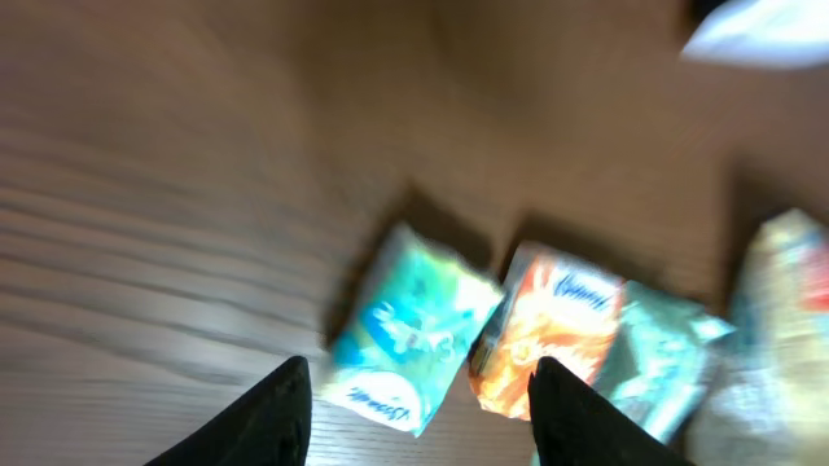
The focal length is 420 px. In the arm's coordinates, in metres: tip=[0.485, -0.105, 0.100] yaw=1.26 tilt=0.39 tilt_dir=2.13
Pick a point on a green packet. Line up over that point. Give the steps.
Green packet: pixel (428, 299)
Going straight down, the gripper lands at: (364, 285)
Offset right in the picture ≈ 0.023 m
Offset up in the picture ≈ -0.004 m
Picture right, in the arm's axes = (cos(yaw), sin(yaw)) = (cos(1.26), sin(1.26)) = (0.306, 0.952)
Picture up, in the arm's axes = (-sin(yaw), cos(yaw)) = (-0.952, 0.306)
Move = offset right · picture right + offset up · picture up = 0.023 · (0.306, 0.952) + (-0.004) · (-0.952, 0.306) = (0.011, 0.021) m
Goal = tip + move = (0.485, -0.105) + (0.011, 0.021) = (0.496, -0.084) m
Distance to move = √(0.011² + 0.021²) = 0.024 m
Already lined up (within 0.02 m)? 0.024 ≥ 0.02, so no
